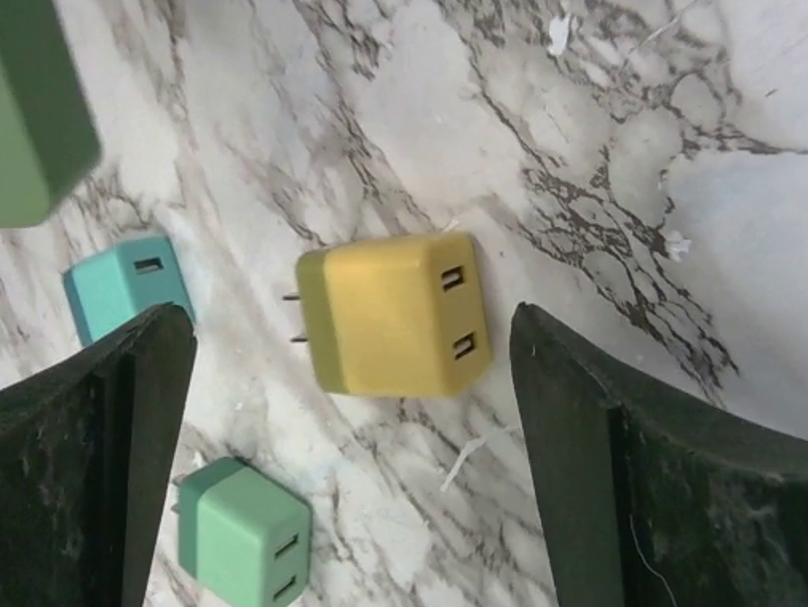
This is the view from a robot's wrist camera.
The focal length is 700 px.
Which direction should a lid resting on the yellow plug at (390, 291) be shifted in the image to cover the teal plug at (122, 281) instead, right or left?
left
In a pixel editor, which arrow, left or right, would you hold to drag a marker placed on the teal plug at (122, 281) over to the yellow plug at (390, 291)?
right
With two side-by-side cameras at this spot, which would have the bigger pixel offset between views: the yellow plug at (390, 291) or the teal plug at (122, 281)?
the yellow plug
